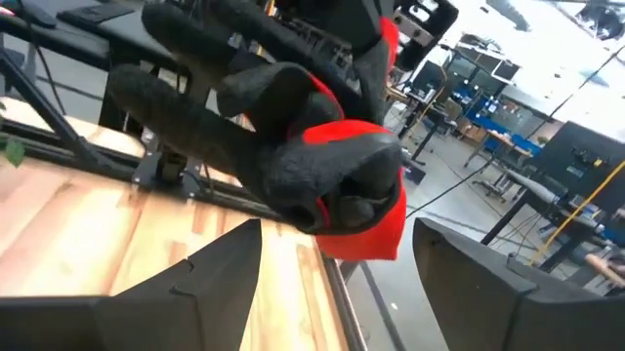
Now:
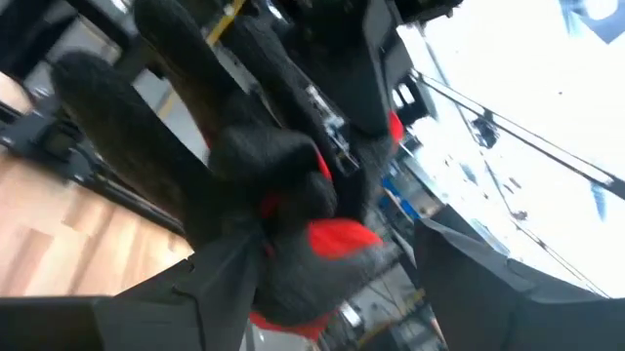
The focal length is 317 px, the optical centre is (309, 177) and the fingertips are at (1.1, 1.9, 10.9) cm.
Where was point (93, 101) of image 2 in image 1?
[140, 100]
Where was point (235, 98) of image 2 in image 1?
[235, 59]
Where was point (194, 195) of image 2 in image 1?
[232, 147]
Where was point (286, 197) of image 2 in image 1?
[298, 121]
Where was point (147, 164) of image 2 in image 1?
[195, 136]
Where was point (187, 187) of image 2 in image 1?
[225, 143]
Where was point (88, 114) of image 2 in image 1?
[145, 111]
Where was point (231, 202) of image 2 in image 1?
[259, 143]
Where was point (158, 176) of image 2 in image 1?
[205, 143]
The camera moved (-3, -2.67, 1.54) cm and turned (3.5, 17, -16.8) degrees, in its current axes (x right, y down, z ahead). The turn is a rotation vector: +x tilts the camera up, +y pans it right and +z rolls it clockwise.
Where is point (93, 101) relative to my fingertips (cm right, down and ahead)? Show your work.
Same point in image 1: (140, 100)
Lens distortion: small
With the camera's turn undone = (140, 100) rotated by (-3.5, -17, 16.8) degrees = (35, 35)
Parallax in y = 35 - 101 = -66 px
Pixels from centre = 35 - 177 = -142 px
Depth = (focal length × move down - pixels from centre × move ahead) / parallax = (317 × (-2.67) - (-142) × 1.54) / (-66) = (-846.39 - (-218.68)) / (-66) = -627.71 / (-66) = 9.5 cm
Right of the camera = (x - centre x) × depth / focal length = (93 - 309) × 9.5 / 317 = -6.5 cm
Down from the camera = (y - centre y) × depth / focal length = (101 - 177) × 9.5 / 317 = -2.3 cm
Offset = (right, down, depth) - fingertips = (-6.5, -2.3, 9.5) - (1.1, 1.9, 10.9) = (-7.6, -4.2, -1.4) cm
Between the fingers? no
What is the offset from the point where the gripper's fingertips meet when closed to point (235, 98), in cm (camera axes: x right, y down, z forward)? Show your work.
Same point in image 1: (235, 59)
Lens distortion: small
With the camera's turn undone = (235, 59) rotated by (-3.5, -17, 16.8) degrees = (170, 38)
Parallax in x = 170 - 235 = -65 px
Pixels from centre = 170 - 309 = -139 px
Depth = (focal length × move right - pixels from centre × move ahead) / parallax = (317 × (-3) - (-139) × 1.54) / (-65) = (-951 - (-214.06)) / (-65) = -736.94 / (-65) = 11.3 cm
Right of the camera = (x - centre x) × depth / focal length = (235 - 309) × 11.3 / 317 = -2.6 cm
Down from the camera = (y - centre y) × depth / focal length = (98 - 177) × 11.3 / 317 = -2.8 cm
Offset = (right, down, depth) - fingertips = (-2.6, -2.8, 11.3) - (1.1, 1.9, 10.9) = (-3.7, -4.7, 0.4) cm
Between the fingers? no
